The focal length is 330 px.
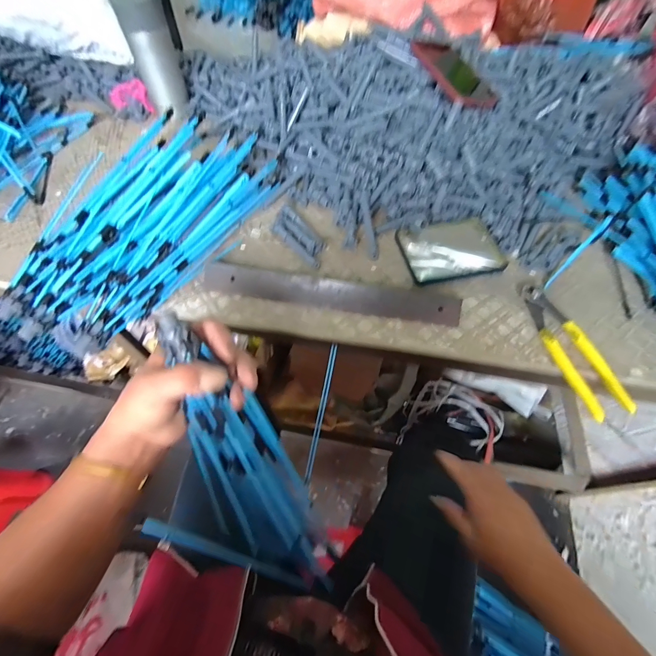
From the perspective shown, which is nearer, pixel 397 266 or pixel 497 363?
pixel 497 363

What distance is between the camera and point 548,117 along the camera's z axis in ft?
1.790

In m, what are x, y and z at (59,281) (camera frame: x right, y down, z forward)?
(-0.308, -0.054, 0.381)

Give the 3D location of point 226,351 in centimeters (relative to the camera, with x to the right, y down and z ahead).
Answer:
(-8.0, 1.9, 26.1)

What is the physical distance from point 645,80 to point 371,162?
543 millimetres

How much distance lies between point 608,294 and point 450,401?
0.723m

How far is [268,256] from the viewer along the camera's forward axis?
1.493 feet

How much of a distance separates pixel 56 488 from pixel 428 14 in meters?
0.885

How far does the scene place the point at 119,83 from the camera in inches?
25.70

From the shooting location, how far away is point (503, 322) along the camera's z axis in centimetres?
40.4

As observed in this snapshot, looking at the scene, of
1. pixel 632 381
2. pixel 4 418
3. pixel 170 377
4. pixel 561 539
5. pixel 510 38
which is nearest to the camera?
pixel 170 377

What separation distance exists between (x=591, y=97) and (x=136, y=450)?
2.726ft

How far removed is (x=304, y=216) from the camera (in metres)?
0.495

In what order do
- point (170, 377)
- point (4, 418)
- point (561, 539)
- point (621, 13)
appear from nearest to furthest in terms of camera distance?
point (170, 377) → point (621, 13) → point (561, 539) → point (4, 418)

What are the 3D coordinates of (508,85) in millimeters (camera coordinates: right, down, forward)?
(286, -384, 526)

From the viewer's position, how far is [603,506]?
2.904ft

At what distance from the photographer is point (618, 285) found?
1.416 feet

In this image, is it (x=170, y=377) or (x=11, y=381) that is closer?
(x=170, y=377)

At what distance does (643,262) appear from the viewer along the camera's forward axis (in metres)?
0.421

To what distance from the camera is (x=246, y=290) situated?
0.416m

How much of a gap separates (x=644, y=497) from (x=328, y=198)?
97.7cm

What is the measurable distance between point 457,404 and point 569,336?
740 millimetres

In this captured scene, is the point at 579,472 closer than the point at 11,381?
Yes
